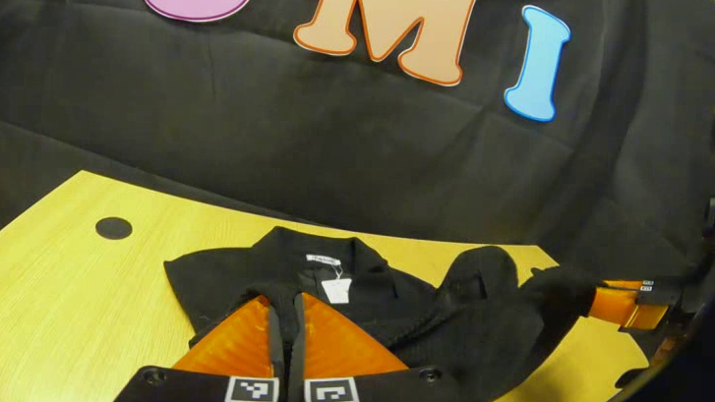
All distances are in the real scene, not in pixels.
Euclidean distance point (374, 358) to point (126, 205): 42.5 cm
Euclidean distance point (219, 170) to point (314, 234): 23.1 cm
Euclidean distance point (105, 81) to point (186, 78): 17.8 cm
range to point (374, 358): 9.8 cm
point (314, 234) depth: 50.5 cm
